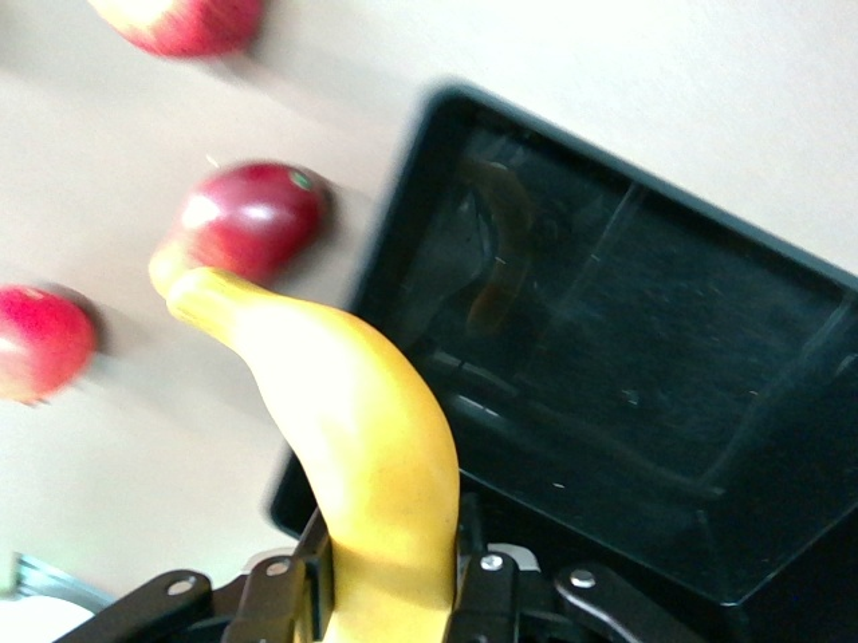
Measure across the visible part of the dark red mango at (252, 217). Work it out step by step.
Physical span ≈ 6.7 cm
Opposite edges: (189, 196), (312, 237)
Span in the image = √((312 - 189)² + (237 - 196)²) = 130 px
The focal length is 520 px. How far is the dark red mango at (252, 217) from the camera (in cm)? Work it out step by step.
Depth = focal length · physical span / span in the image = 520 · 6.7 / 130 = 26.8 cm
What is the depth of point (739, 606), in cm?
34.8
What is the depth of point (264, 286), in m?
0.297
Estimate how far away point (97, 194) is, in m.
0.340
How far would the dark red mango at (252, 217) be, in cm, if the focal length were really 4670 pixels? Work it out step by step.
Depth = focal length · physical span / span in the image = 4670 · 6.7 / 130 = 240.7 cm
